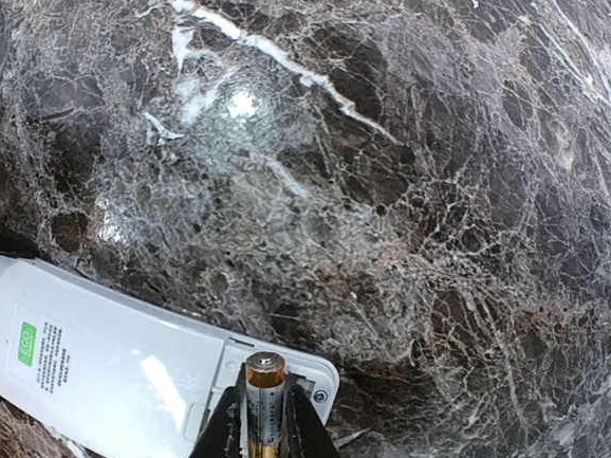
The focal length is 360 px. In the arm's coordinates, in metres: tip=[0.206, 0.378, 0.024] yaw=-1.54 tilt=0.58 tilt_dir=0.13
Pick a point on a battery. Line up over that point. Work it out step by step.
Battery: at (264, 368)
Going straight down, the gripper lands at: (267, 384)
Gap right in the picture ≈ 0.001 m
Gap up in the picture ≈ 0.013 m
Picture right, in the arm's axes = (cos(yaw), sin(yaw)) = (cos(-1.54), sin(-1.54)) = (0.031, -1.000)
Picture up, in the arm's axes = (-sin(yaw), cos(yaw)) = (1.000, 0.031)
Move = gap right × picture right + gap up × picture up = 0.001 × (0.031, -1.000) + 0.013 × (1.000, 0.031) = (0.013, -0.001) m
New position = tip + move = (0.206, 0.378) + (0.013, -0.001) = (0.219, 0.377) m
Distance to move = √(0.013² + (-0.001)²) = 0.013 m
Lined up already (within 0.02 m)? 0.013 < 0.02, so yes
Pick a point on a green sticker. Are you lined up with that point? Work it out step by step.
Green sticker: at (26, 343)
Going straight down, the gripper lands at: (267, 384)
Gap right in the picture ≈ -0.080 m
Gap up in the picture ≈ 0.010 m
Picture right, in the arm's axes = (cos(yaw), sin(yaw)) = (cos(-1.54), sin(-1.54)) = (0.031, -1.000)
Picture up, in the arm's axes = (-sin(yaw), cos(yaw)) = (1.000, 0.031)
Move = gap right × picture right + gap up × picture up = -0.080 × (0.031, -1.000) + 0.010 × (1.000, 0.031) = (0.008, 0.080) m
New position = tip + move = (0.206, 0.378) + (0.008, 0.080) = (0.214, 0.458) m
Distance to move = √(0.008² + 0.080²) = 0.080 m
Lined up (within 0.02 m)? 0.080 ≥ 0.02, so no
